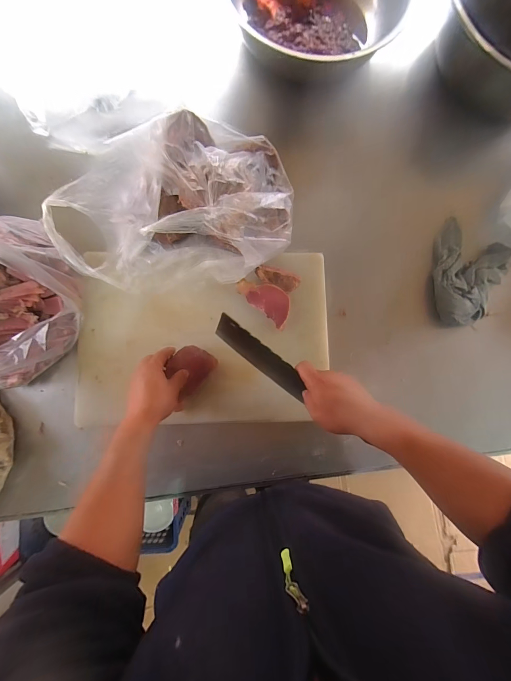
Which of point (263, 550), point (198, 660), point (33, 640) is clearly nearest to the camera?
point (198, 660)

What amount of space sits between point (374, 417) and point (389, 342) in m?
0.258

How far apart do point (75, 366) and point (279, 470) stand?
41.3 cm

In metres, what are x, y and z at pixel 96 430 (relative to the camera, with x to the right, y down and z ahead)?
(-0.277, 0.157, 0.556)

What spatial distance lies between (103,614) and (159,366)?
299mm

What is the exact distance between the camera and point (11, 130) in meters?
0.674

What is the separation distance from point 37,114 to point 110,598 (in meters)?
0.683

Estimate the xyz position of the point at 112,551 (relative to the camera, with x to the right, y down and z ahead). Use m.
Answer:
(-0.152, 0.225, 0.337)

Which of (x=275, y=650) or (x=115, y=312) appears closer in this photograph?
(x=275, y=650)

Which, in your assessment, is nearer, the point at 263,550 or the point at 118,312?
the point at 263,550

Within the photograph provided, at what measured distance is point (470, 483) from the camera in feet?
1.119

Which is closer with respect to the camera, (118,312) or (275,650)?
(275,650)

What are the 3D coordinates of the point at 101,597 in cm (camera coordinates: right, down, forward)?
(-13.6, 22.7, 27.9)

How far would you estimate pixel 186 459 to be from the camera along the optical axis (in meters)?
0.564

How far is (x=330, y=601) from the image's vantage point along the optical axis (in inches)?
9.66

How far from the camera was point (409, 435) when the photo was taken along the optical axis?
1.238ft

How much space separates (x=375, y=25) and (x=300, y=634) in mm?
1025

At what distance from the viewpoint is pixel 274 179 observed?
1.826 feet

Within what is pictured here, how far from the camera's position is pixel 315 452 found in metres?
0.574

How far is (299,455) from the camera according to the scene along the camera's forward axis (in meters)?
0.572

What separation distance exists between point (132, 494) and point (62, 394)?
27.8 centimetres

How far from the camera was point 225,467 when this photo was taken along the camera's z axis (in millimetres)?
570

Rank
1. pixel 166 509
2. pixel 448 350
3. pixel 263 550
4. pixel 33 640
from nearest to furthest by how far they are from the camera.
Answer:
pixel 33 640, pixel 263 550, pixel 448 350, pixel 166 509
